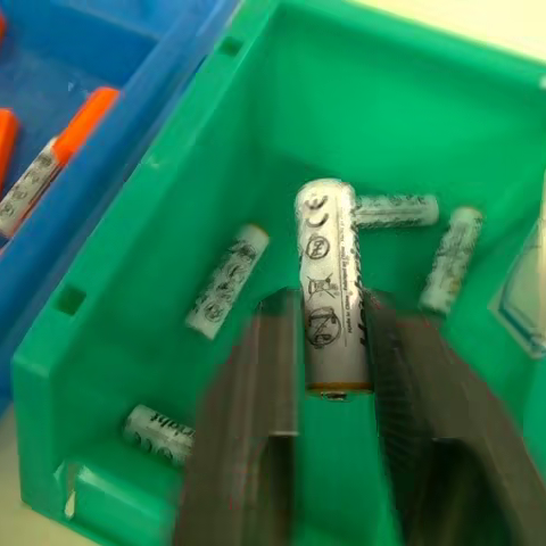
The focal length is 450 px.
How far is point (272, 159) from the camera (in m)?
0.20
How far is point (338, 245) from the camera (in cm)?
9.9
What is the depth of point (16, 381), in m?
0.10
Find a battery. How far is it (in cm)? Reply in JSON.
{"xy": [456, 247], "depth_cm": 18.6}
